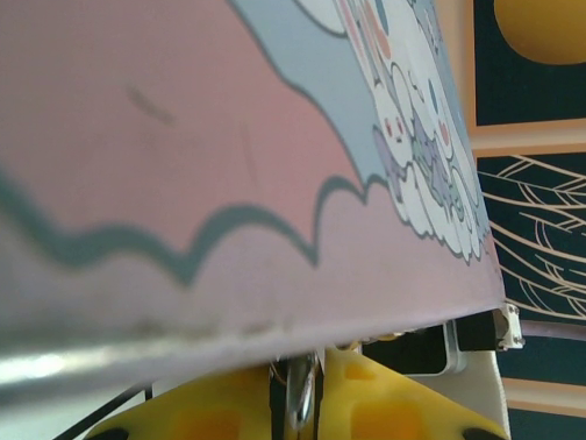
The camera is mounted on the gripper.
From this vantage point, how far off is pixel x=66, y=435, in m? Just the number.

0.131

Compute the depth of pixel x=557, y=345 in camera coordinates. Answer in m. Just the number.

0.616

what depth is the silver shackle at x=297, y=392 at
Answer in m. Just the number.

0.074

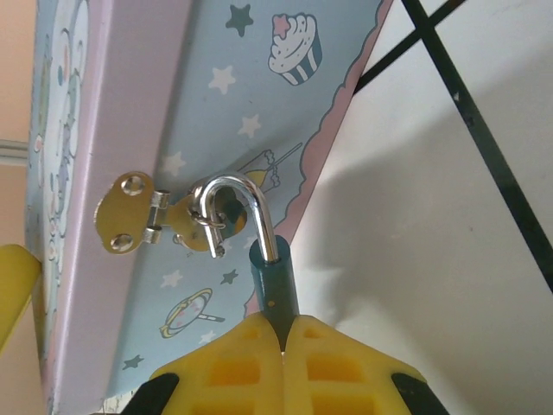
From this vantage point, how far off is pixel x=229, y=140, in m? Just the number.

0.096

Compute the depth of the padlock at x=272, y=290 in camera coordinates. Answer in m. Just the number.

0.091

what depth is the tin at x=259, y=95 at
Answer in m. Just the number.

0.094

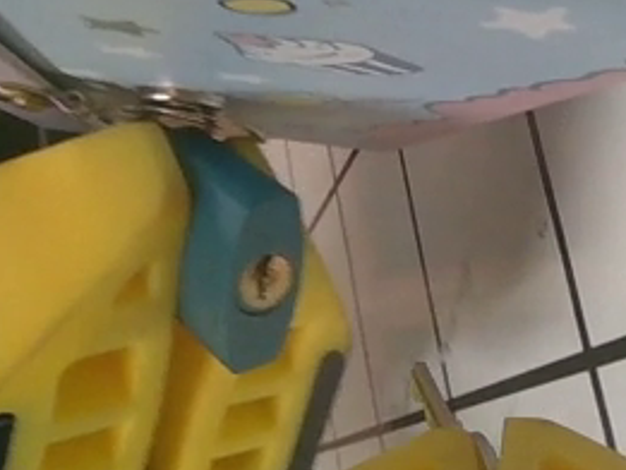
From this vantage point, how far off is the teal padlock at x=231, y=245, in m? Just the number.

0.118

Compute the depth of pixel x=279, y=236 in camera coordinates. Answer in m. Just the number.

0.120

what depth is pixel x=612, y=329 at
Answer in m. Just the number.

0.177

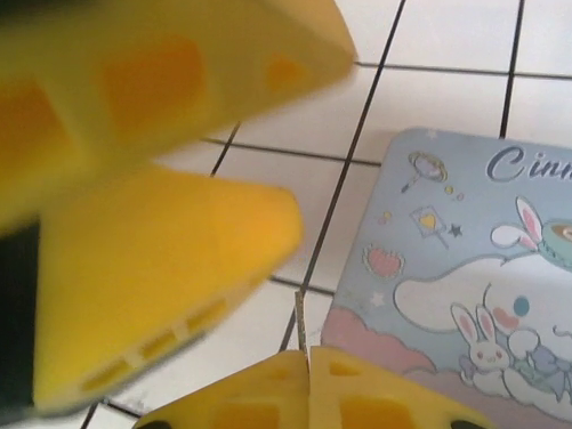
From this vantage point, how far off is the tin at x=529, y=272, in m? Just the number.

0.178

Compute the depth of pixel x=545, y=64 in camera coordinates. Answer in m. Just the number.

0.327

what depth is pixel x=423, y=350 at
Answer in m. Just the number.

0.173

